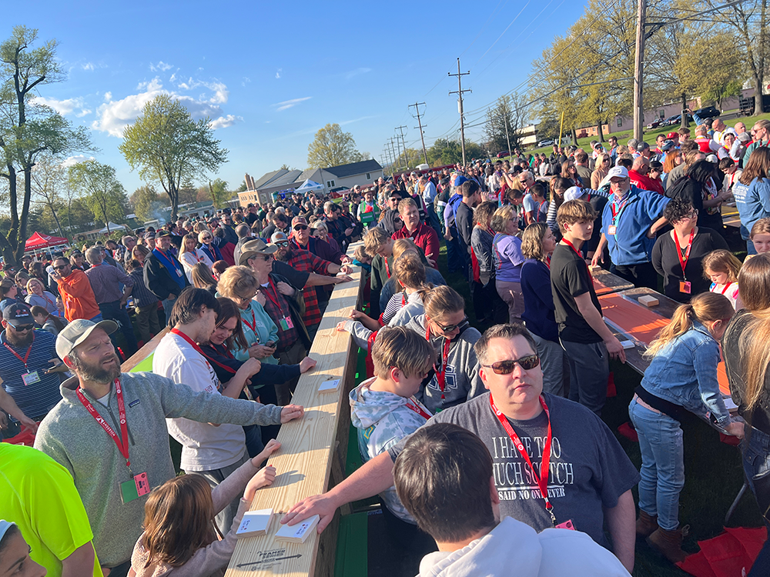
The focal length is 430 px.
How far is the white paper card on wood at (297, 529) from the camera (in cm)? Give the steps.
Edges: (274, 537), (317, 523)
Real size ≈ 18.4 cm
Apparent size = sqrt((317 - 274)^2 + (537 - 523)^2) = 45 px
Depth = focal length * real size / apparent size = 430 * 18.4 / 45 = 175.8 cm
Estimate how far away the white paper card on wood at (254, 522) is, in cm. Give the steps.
Edges: (237, 536), (272, 508)
Real size ≈ 19.2 cm
Apparent size = sqrt((272 - 237)^2 + (536 - 508)^2) = 45 px
Depth = focal length * real size / apparent size = 430 * 19.2 / 45 = 183.5 cm
